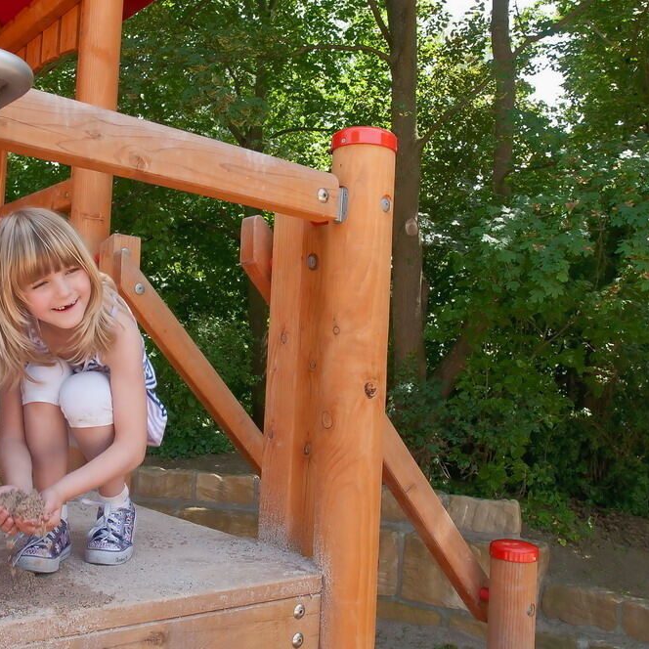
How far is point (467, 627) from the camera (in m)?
4.82
